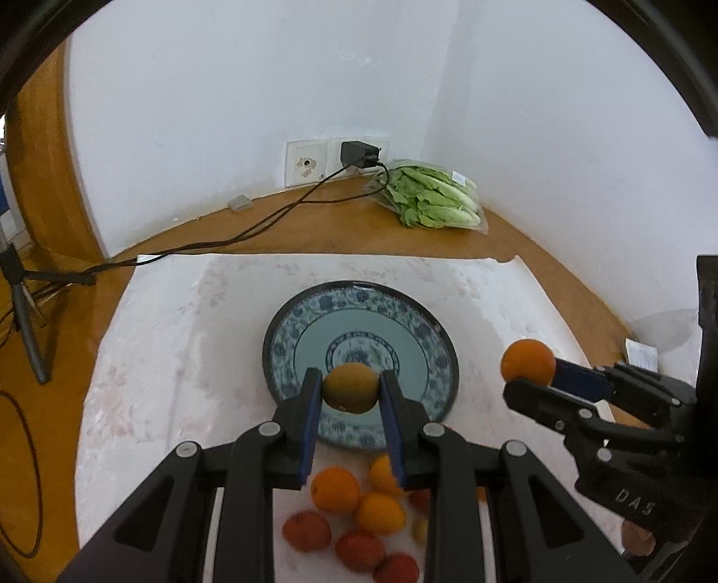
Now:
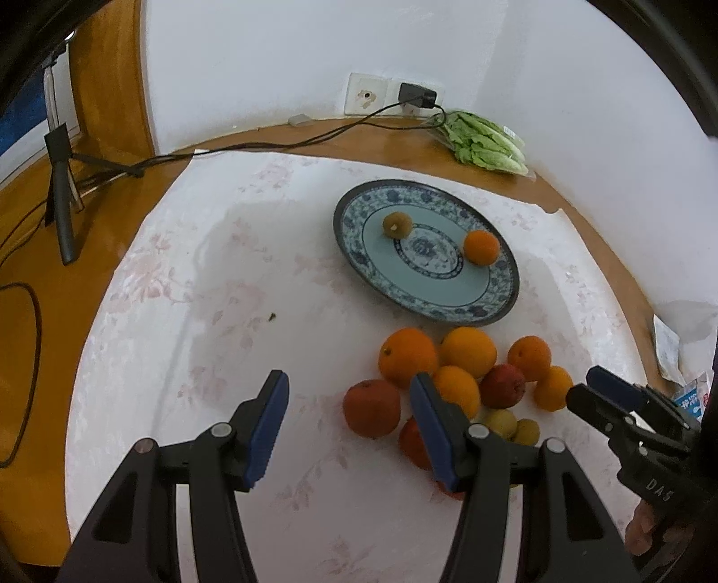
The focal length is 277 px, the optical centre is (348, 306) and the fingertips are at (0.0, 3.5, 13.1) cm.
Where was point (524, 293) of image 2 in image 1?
[467, 384]
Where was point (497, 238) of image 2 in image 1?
[438, 330]
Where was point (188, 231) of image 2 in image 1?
[139, 364]
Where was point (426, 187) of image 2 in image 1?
[362, 283]
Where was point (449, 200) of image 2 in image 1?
[386, 294]
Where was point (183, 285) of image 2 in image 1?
[143, 424]
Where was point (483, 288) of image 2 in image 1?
[420, 393]
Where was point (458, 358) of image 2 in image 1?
[385, 482]
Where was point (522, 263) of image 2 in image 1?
[469, 341]
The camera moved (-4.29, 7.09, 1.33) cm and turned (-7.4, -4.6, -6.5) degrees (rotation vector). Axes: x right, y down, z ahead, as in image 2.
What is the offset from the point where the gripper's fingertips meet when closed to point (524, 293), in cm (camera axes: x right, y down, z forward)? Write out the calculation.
Match in image 1: (467, 384)
Lens distortion: too large to triangulate
Estimated depth: about 23.7 cm
Right of the camera: about 17.7 cm
Down from the camera: about -1.3 cm
From the fingertips = (right, down, depth) - fingertips = (17.7, -1.3, 23.7) - (0.0, 3.5, 13.1) = (17.7, -4.8, 10.6) cm
Between the fingers? no
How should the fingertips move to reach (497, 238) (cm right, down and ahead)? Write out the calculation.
Match in image 1: (438, 330)
Lens distortion: too large to triangulate
Estimated depth: about 24.8 cm
Right of the camera: about 15.4 cm
Down from the camera: about -7.0 cm
From the fingertips = (right, down, depth) - fingertips = (15.4, -7.0, 24.8) - (0.0, 3.5, 13.1) = (15.4, -10.5, 11.7) cm
Between the fingers? no
